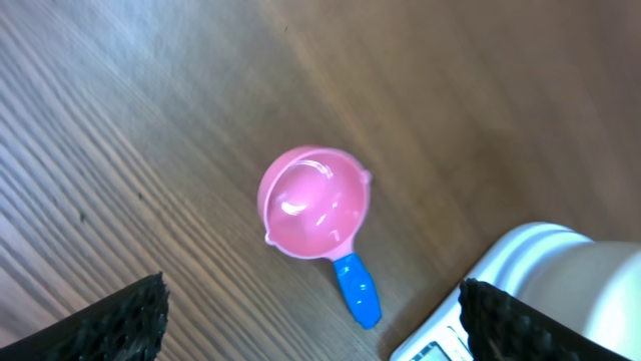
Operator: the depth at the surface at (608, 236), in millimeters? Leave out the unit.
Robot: 364
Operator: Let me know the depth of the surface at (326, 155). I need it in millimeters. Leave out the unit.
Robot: 203
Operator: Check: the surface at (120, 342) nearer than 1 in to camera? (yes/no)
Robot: no
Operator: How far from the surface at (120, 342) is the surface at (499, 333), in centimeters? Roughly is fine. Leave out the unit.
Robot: 9
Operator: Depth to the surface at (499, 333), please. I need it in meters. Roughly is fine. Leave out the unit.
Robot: 0.08
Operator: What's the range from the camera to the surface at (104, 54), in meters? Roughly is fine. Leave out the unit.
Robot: 0.19
